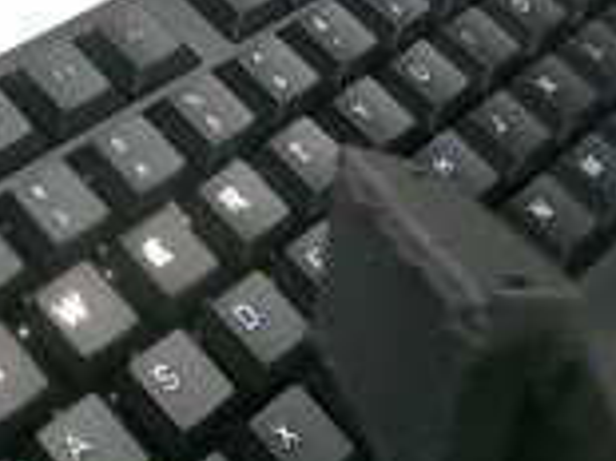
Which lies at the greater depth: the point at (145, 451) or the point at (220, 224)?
The point at (220, 224)

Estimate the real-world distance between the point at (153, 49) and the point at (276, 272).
2.0 inches

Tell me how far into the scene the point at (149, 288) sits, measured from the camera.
5.7 inches

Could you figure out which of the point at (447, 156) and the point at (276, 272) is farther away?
The point at (447, 156)

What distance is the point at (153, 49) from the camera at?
6.8 inches

